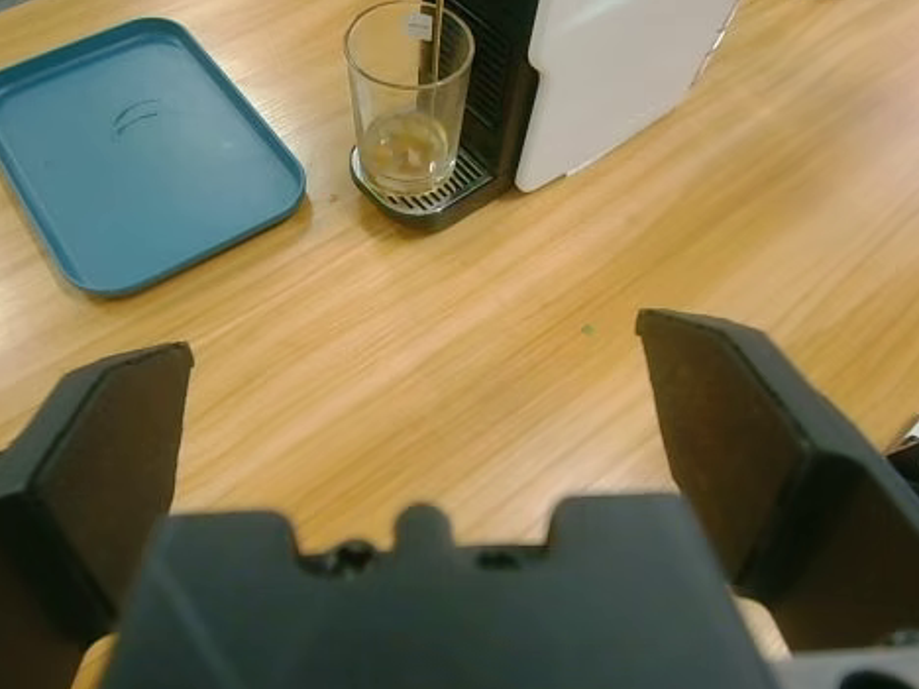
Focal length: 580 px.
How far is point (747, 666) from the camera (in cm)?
4.4
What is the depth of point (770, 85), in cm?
48.1
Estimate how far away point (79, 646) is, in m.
0.084
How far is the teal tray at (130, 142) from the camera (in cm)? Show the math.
Real size ~ 17.4 cm
Opposite edges: (20, 206), (243, 95)
Size in the image = sqrt((243 - 20)**2 + (206 - 95)**2) = 249 px
Distance = focal length * real size / size in the image = 580 * 17.4 / 249 = 40.5 cm
